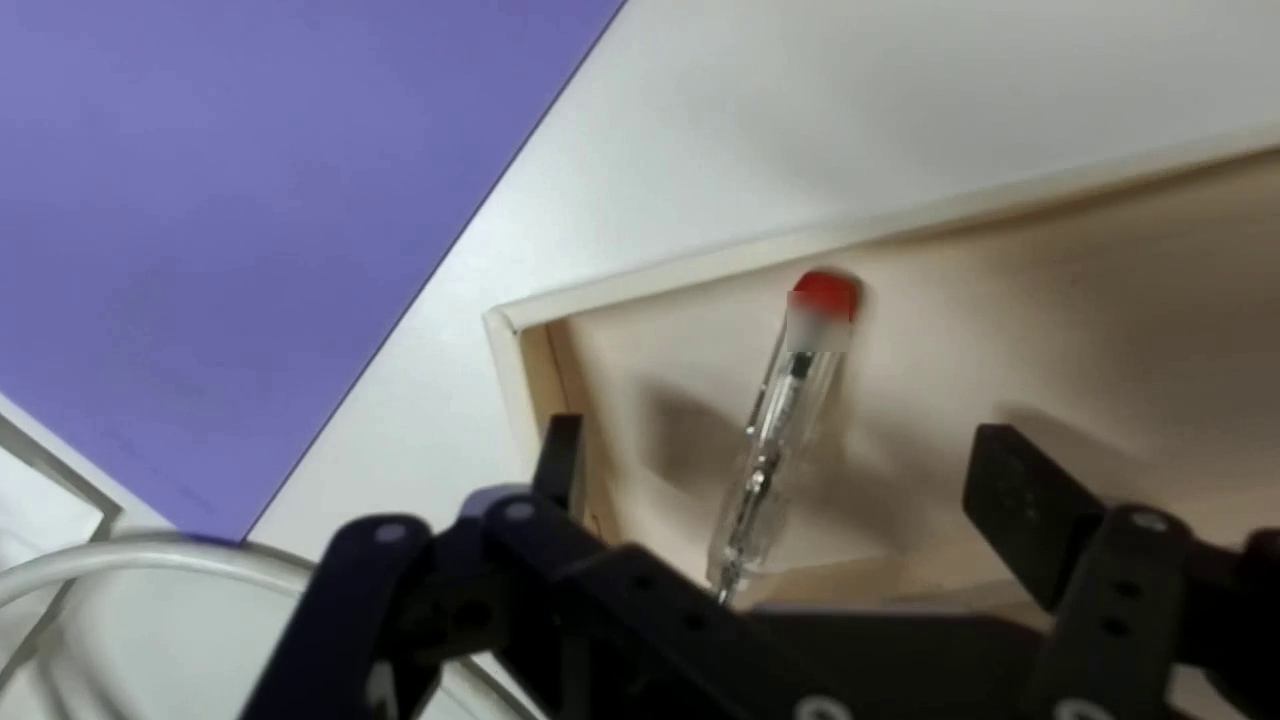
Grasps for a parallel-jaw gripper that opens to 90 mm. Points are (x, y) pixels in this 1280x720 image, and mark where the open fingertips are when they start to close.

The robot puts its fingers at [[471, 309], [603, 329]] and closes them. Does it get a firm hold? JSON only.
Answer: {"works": true}

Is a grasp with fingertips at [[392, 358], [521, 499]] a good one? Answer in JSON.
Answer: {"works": false, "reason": "misses"}

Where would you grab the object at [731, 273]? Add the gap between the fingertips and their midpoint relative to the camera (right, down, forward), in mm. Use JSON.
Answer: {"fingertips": [[492, 281], [594, 416]], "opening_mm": 44, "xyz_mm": [-26, -4, 189]}

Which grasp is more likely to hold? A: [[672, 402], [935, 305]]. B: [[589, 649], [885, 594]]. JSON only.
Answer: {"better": "A", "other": "misses"}

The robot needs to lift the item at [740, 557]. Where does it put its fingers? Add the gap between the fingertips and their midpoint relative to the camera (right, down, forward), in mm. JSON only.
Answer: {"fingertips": [[706, 397], [849, 443]], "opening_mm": 37, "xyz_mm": [33, 14, 184]}

